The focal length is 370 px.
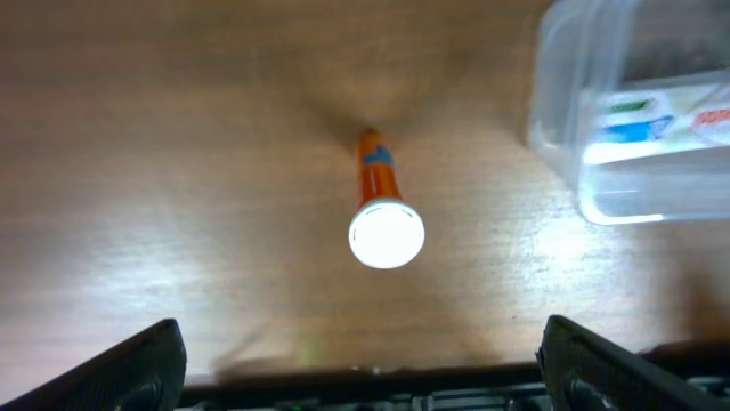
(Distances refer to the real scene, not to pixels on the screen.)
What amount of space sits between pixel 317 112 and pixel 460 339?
10.63 inches

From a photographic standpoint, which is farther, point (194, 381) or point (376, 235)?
point (194, 381)

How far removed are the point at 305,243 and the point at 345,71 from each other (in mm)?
150

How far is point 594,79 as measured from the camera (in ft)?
0.911

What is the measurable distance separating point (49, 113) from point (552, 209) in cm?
41.1

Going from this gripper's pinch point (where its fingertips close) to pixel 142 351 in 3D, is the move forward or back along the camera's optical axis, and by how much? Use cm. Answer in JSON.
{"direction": "back", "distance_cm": 1.7}

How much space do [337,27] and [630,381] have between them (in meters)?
0.257

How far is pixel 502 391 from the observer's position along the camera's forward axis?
15.74 inches

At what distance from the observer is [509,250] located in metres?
0.340

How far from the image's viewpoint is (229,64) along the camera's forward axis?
26.6 cm

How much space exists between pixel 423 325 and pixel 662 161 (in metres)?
0.256

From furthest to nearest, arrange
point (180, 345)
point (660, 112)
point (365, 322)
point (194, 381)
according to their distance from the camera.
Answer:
point (194, 381) > point (365, 322) > point (660, 112) > point (180, 345)

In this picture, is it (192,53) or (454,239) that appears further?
(454,239)

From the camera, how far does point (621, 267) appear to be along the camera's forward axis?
13.84 inches

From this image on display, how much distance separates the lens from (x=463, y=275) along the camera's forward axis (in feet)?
1.149

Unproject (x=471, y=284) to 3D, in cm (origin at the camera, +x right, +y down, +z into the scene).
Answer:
(10.1, 7.5, 35.5)

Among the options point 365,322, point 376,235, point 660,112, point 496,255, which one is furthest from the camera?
point 365,322

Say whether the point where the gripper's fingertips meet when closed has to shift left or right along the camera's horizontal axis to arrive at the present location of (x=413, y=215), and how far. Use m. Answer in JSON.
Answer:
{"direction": "right", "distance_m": 0.022}

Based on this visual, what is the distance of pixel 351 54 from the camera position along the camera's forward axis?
0.265 meters

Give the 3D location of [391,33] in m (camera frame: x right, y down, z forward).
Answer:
(0.018, -0.122, 0.260)

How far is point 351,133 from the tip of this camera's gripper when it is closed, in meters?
0.214

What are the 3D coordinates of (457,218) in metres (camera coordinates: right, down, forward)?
(0.080, 0.011, 0.324)

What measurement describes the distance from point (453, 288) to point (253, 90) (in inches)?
9.77

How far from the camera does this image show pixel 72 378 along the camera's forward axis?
0.065m

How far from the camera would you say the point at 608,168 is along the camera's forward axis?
0.308 metres

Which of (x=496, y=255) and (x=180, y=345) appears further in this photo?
(x=496, y=255)

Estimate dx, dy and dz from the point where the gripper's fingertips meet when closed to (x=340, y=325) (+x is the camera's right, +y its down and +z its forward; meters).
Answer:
(-0.025, 0.086, 0.276)
